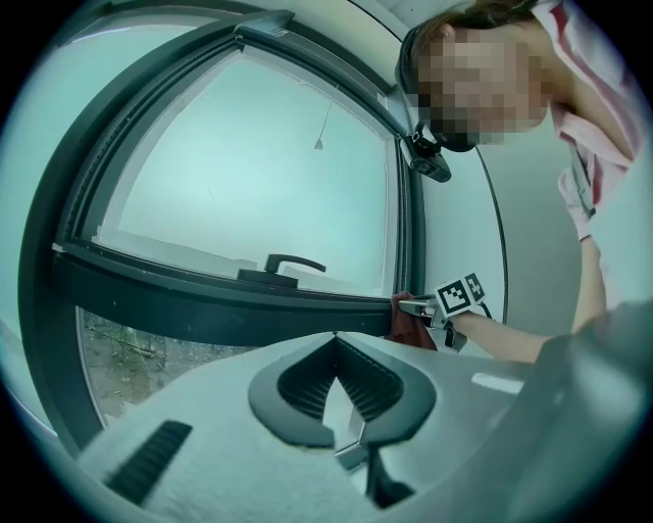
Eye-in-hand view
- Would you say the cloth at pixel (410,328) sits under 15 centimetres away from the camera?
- no
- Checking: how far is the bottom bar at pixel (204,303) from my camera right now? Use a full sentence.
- The camera sees the bottom bar at pixel (204,303) at a depth of 21.1 centimetres.
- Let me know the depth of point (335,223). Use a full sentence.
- Looking through the camera, point (335,223) is about 47.0 centimetres away.
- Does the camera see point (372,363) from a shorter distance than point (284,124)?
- yes
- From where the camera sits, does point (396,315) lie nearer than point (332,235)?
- yes
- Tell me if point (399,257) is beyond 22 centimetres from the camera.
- yes
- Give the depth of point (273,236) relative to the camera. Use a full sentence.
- Point (273,236) sits 36.1 centimetres from the camera.
